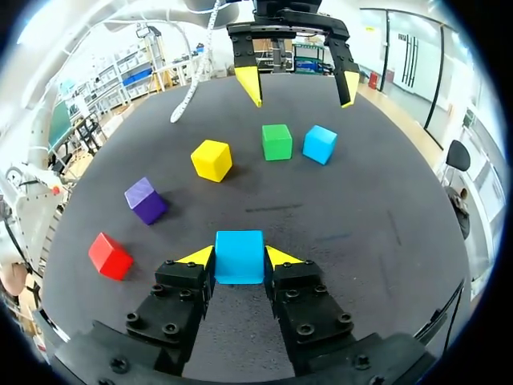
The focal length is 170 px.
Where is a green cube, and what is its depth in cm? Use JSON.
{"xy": [276, 142], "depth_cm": 17.5}
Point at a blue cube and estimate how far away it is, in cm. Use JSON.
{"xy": [239, 253], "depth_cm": 9.5}
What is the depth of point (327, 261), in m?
0.114
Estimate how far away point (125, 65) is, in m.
2.616
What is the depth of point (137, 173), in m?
0.205
